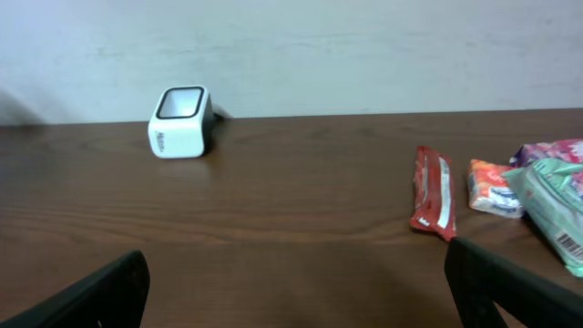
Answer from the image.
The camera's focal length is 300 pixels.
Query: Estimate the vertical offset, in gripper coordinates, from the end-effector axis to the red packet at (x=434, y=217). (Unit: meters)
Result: The gripper's vertical error to the red packet at (x=434, y=217), expressed in its own frame, is 0.112m down.
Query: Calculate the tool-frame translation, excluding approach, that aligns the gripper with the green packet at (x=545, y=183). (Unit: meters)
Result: The gripper should go 0.251m to the right and 0.067m down.
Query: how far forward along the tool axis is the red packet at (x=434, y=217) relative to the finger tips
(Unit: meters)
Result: Approximately 0.190m.
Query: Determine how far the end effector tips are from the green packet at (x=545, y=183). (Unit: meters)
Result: Roughly 0.318m.
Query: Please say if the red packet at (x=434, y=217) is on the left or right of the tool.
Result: From what I can see, right.
